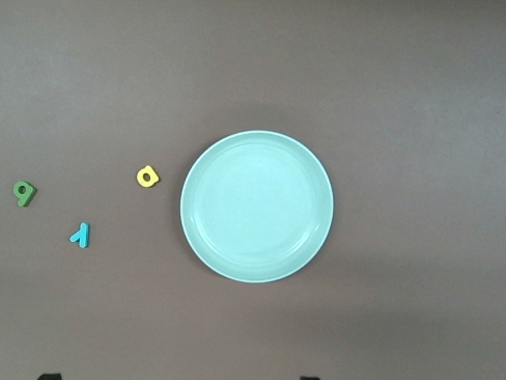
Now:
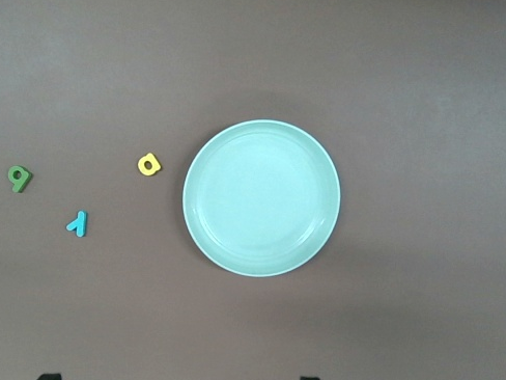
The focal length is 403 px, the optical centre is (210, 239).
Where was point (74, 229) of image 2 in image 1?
[77, 241]
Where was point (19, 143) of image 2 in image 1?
[23, 160]
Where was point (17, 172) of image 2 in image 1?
[22, 187]
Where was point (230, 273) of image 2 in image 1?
[228, 280]
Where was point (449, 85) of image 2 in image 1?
[436, 92]
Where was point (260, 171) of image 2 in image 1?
[255, 180]
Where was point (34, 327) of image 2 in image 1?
[40, 337]
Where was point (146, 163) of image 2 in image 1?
[145, 175]
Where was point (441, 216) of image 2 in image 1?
[434, 219]
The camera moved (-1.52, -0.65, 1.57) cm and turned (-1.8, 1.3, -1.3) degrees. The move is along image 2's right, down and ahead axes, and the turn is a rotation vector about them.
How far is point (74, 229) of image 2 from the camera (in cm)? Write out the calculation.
Same point in image 1: (77, 241)
Lens distortion: small
Without the rotation = (77, 241) rotated by (1.8, -1.3, 1.3) degrees = (67, 225)
Disparity in x = 67 - 74 = -7 px, too small to triangulate
Estimated depth ≈ 54.1 cm
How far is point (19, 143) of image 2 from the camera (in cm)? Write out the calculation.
Same point in image 1: (23, 160)
Lens distortion: small
Without the rotation = (23, 160) rotated by (1.8, -1.3, 1.3) degrees = (12, 141)
Disparity in x = 12 - 19 = -7 px, too small to triangulate
Estimated depth ≈ 51.6 cm
